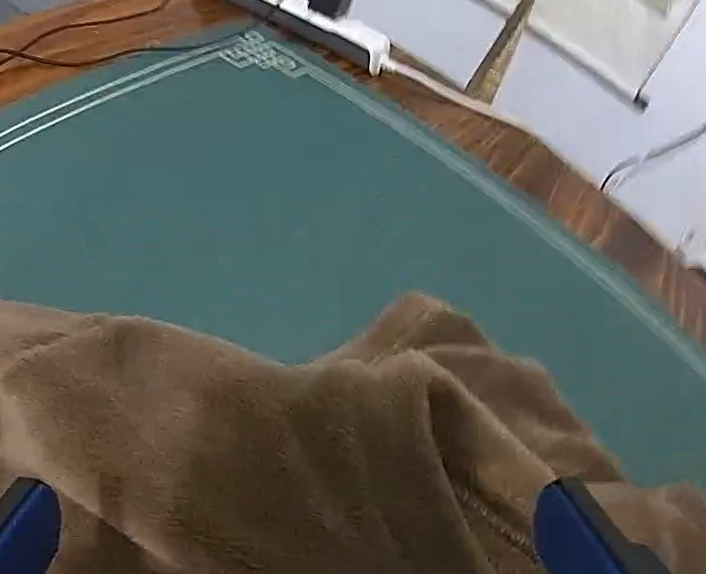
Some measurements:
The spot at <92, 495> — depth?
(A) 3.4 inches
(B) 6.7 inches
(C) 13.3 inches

B

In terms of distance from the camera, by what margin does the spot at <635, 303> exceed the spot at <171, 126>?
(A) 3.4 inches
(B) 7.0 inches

A

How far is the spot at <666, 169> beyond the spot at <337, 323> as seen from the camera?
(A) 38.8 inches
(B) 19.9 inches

A

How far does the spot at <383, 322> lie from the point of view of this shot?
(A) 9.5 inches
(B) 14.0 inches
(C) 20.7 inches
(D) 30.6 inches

B

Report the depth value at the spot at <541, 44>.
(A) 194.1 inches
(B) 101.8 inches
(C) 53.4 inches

C

